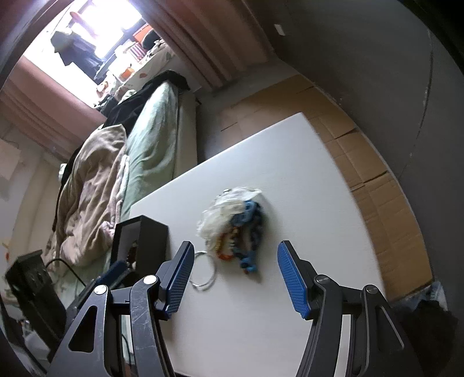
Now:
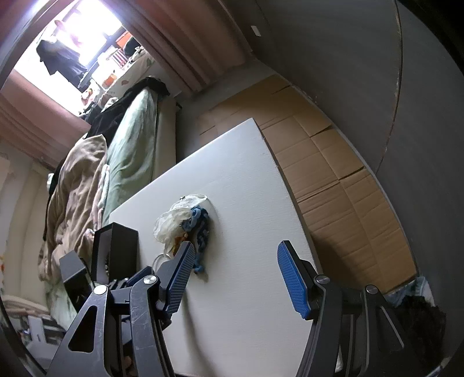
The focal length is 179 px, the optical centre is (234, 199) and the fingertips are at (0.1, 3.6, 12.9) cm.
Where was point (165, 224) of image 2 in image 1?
[211, 218]
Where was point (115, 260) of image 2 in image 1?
[143, 256]
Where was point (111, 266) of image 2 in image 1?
[138, 261]
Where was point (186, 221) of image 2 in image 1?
[237, 216]
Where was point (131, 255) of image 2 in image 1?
[159, 251]
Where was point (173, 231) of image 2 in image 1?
[221, 226]
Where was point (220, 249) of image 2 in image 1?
[276, 247]
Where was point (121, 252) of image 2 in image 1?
[149, 247]
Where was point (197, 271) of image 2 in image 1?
[250, 271]
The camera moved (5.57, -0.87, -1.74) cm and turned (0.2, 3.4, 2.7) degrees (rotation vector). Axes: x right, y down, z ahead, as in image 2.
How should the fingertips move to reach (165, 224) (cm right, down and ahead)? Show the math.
Same point in image 1: (211, 218)
Lens distortion: too large to triangulate
Depth by eye ≈ 23.1 cm
Right of the camera ≈ -9.5 cm
Down from the camera ≈ 3.4 cm
From the fingertips = (right, down, depth) - fingertips = (-9.5, 3.4, 23.1) - (0.1, 3.6, 12.9) = (-9.6, -0.2, 10.2) cm
Between the fingers? no
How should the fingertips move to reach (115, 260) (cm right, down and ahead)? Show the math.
Same point in image 1: (143, 256)
Lens distortion: too large to triangulate
Depth by eye ≈ 24.5 cm
Right of the camera ≈ -20.4 cm
Down from the camera ≈ 10.6 cm
From the fingertips = (right, down, depth) - fingertips = (-20.4, 10.6, 24.5) - (0.1, 3.6, 12.9) = (-20.5, 7.0, 11.6) cm
Between the fingers? no
